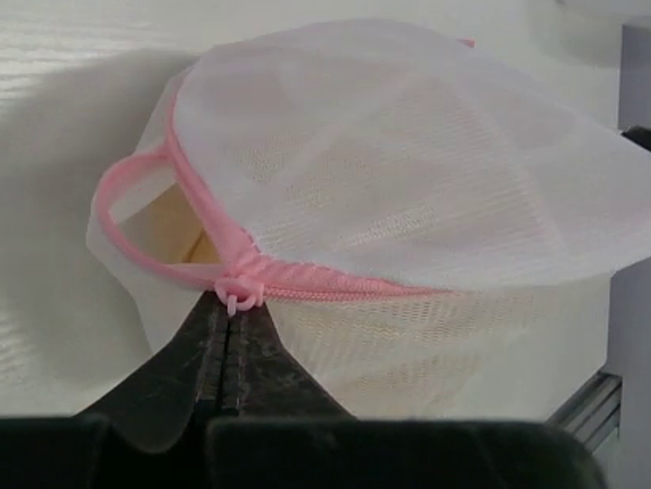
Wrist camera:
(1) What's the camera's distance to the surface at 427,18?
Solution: 40.6 cm.
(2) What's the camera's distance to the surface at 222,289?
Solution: 12.6 cm.
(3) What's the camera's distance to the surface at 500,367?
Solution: 55.5 cm.
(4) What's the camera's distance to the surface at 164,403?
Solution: 8.0 cm.
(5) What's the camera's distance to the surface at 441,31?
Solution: 42.2 cm.
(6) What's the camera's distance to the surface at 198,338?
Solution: 10.8 cm.
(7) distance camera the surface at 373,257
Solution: 14.6 cm.
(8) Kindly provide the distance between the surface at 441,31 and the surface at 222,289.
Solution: 34.6 cm.
